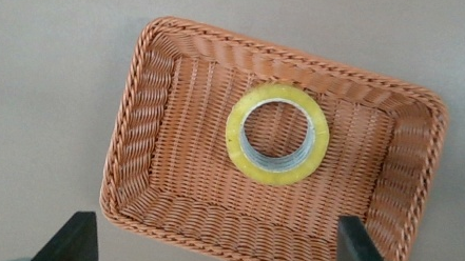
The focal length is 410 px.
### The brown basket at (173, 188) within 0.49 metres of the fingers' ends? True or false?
True.

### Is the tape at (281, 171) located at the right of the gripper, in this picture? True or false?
True.

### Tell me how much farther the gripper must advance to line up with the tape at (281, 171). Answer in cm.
28.6

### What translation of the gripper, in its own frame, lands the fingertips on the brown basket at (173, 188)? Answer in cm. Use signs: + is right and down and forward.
(-7.9, 10.1, 34.1)

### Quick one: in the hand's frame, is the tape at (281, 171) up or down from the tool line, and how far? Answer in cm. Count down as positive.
6.0

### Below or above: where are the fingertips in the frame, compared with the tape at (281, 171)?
Below.

